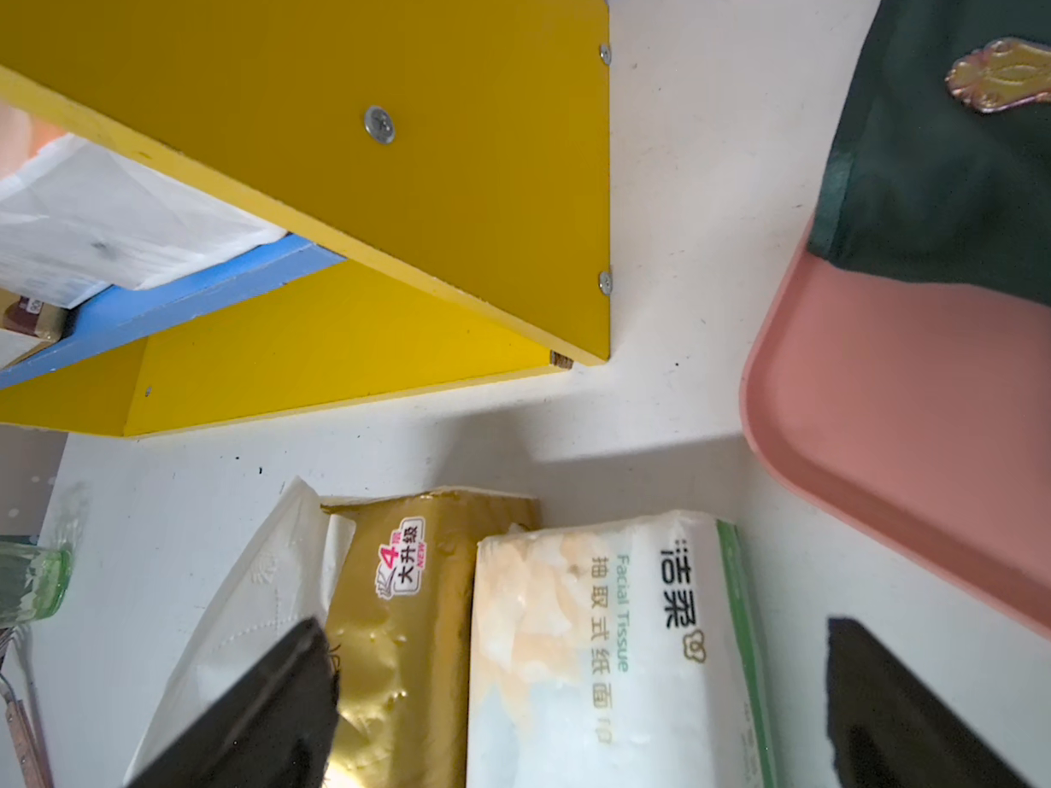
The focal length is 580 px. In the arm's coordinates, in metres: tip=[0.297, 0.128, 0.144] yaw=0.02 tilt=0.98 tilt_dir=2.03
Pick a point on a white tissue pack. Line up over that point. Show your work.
White tissue pack: at (617, 732)
Spot straight below the gripper: (780, 610)
Offset right in the picture ≈ -0.035 m
Offset up in the picture ≈ -0.027 m
Picture right, in the arm's axes = (cos(yaw), sin(yaw)) = (cos(0.02), sin(0.02)) = (1.000, 0.020)
Picture up, in the arm's axes = (-sin(yaw), cos(yaw)) = (-0.020, 1.000)
Move = offset right * picture right + offset up * picture up = -0.035 * (1.000, 0.020) + (-0.027) * (-0.020, 1.000) = (-0.034, -0.028) m
Target = tip + move = (0.297, 0.128) + (-0.034, -0.028) = (0.263, 0.100) m
Length of the move = sqrt((-0.034)^2 + (-0.028)^2) = 0.044 m
Lined up to begin with (within 0.02 m)? 0.044 >= 0.02, so no
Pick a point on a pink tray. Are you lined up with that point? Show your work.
Pink tray: at (907, 387)
Spot straight below the gripper: (780, 610)
Offset right in the picture ≈ 0.052 m
Offset up in the picture ≈ 0.066 m
Picture right, in the arm's axes = (cos(yaw), sin(yaw)) = (cos(0.02), sin(0.02)) = (1.000, 0.020)
Picture up, in the arm's axes = (-sin(yaw), cos(yaw)) = (-0.020, 1.000)
Move = offset right * picture right + offset up * picture up = 0.052 * (1.000, 0.020) + 0.066 * (-0.020, 1.000) = (0.051, 0.067) m
Target = tip + move = (0.297, 0.128) + (0.051, 0.067) = (0.348, 0.195) m
Length of the move = sqrt(0.051^2 + 0.067^2) = 0.084 m
Lined up (within 0.02 m)? 0.084 >= 0.02, so no
